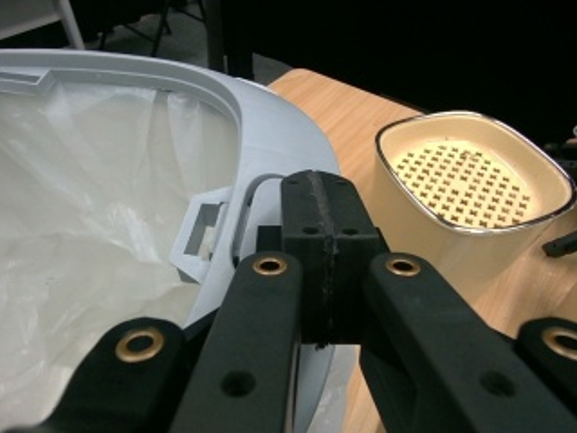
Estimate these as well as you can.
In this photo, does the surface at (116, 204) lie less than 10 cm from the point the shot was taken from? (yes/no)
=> no
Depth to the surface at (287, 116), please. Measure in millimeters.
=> 156 mm
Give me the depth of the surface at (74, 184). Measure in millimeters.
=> 214 mm
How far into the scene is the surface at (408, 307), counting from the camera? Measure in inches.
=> 2.5 in
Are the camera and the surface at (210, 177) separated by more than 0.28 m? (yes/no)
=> no
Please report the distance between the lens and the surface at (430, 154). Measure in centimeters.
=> 37.3 cm
